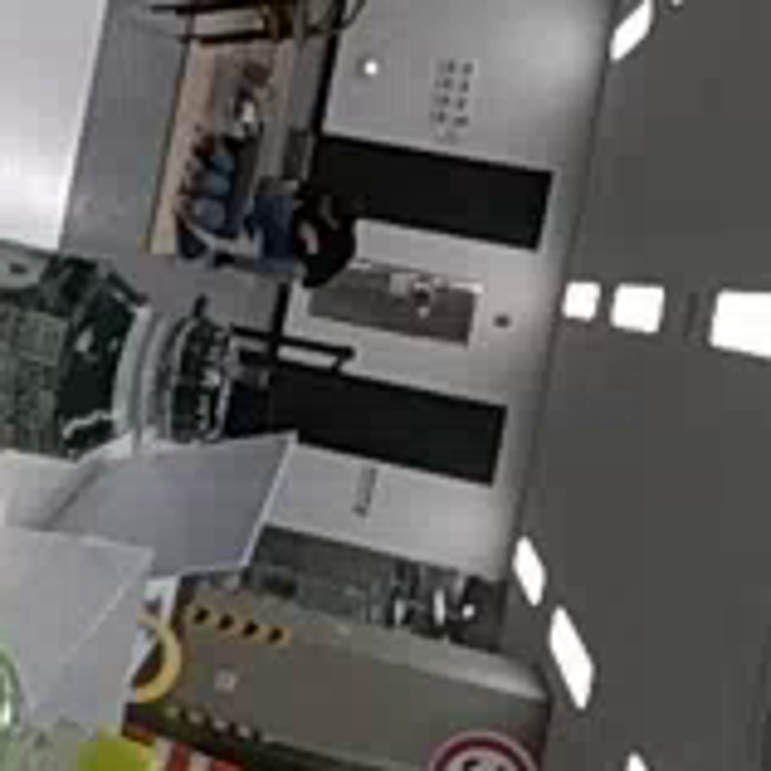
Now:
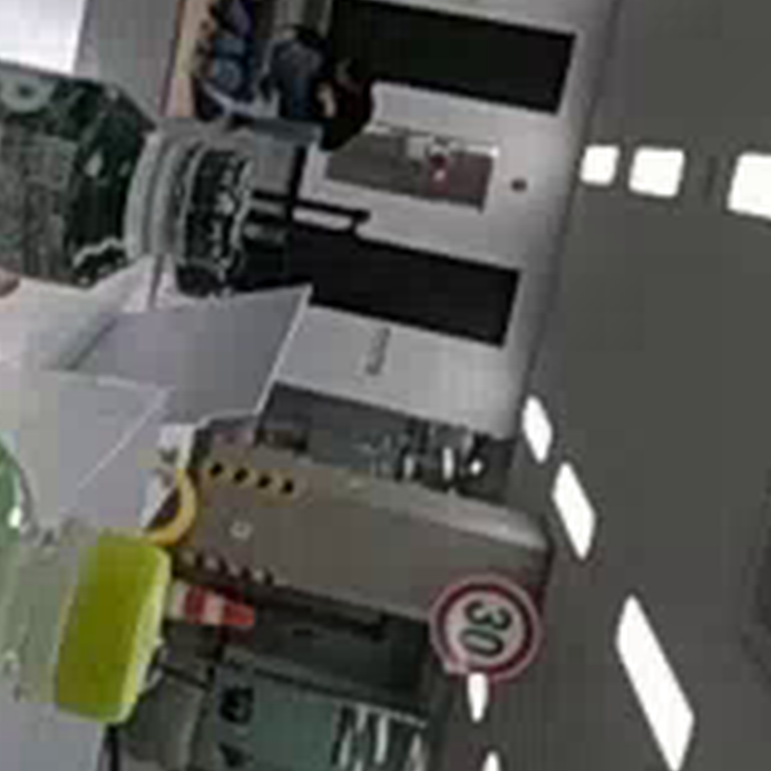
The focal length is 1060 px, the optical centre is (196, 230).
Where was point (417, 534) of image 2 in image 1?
[408, 685]
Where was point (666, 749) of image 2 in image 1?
out of view
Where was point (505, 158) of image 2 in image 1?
[487, 294]
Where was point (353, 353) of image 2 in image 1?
[340, 493]
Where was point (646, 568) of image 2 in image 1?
[648, 722]
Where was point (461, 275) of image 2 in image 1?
[447, 412]
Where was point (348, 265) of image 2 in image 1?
[334, 403]
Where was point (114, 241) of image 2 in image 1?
[103, 413]
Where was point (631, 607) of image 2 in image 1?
[635, 764]
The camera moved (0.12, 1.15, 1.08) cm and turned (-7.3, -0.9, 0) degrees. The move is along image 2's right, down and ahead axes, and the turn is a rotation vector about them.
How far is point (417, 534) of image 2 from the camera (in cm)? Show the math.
In image 1: (408, 685)
Lens distortion: small
With the camera's turn undone = (408, 685) rotated by (7.3, 0.9, 0) degrees = (416, 534)
Disparity in x = 416 - 417 = -1 px, too small to triangulate
Depth by eye ≈ 761.8 cm
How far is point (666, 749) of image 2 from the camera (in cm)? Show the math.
In image 1: out of view, so can't triangulate
Depth by eye ≈ 456.9 cm
